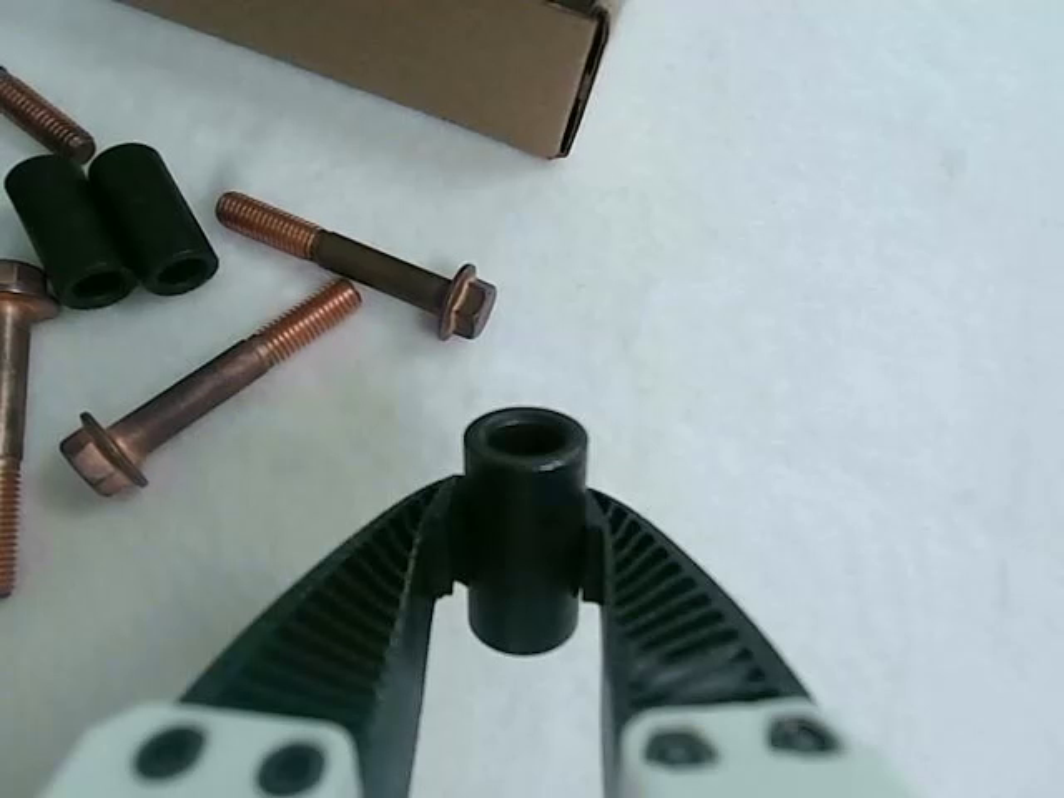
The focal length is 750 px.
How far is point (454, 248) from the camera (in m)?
0.208
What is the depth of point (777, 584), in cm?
19.2
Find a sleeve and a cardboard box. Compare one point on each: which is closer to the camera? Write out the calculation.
Sleeve: pixel (521, 534), depth ≈ 12.1 cm
Cardboard box: pixel (416, 59), depth ≈ 19.1 cm
Comparison: 12.1 < 19.1
Closer: sleeve
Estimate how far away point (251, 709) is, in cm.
8.2
